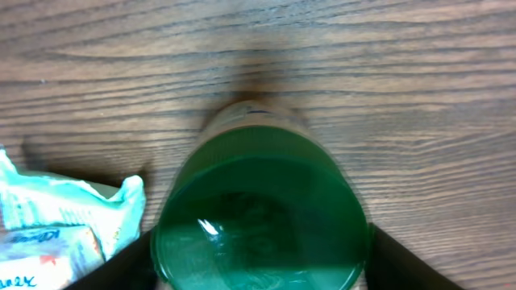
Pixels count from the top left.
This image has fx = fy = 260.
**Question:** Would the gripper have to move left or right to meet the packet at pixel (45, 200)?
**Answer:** Left

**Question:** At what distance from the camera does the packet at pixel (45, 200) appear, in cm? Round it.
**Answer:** 13 cm

